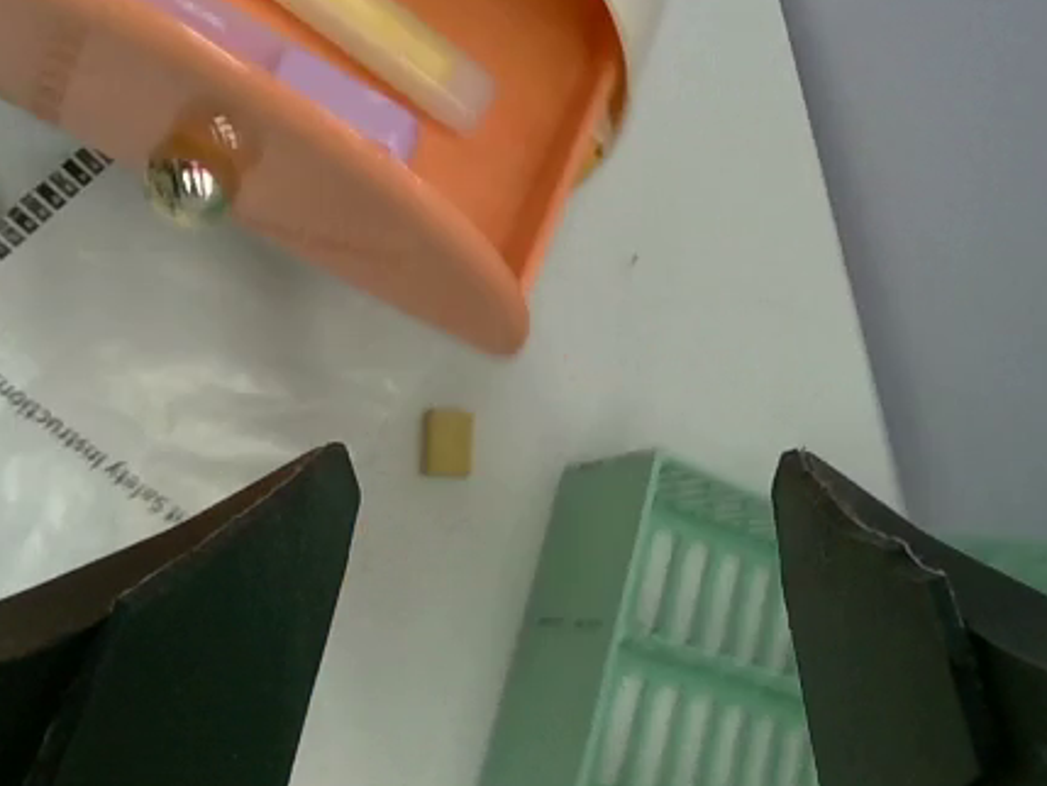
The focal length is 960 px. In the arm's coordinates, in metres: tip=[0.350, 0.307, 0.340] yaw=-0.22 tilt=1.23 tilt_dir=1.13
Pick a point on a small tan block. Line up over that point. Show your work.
Small tan block: at (447, 428)
Where the gripper would land: (202, 575)
Error right in the picture ≈ 0.104 m
Error up in the picture ≈ 0.075 m
Picture right, in the arm's axes = (cos(yaw), sin(yaw)) = (cos(-0.22), sin(-0.22)) = (0.976, -0.218)
Picture up, in the arm's axes = (-sin(yaw), cos(yaw)) = (0.218, 0.976)
Move = error right × picture right + error up × picture up = 0.104 × (0.976, -0.218) + 0.075 × (0.218, 0.976) = (0.118, 0.051) m
Target = tip + move = (0.350, 0.307) + (0.118, 0.051) = (0.468, 0.358) m
Distance to move = √(0.118² + 0.051²) = 0.129 m
Lined up before the move (within 0.02 m)? 0.129 ≥ 0.02, so no
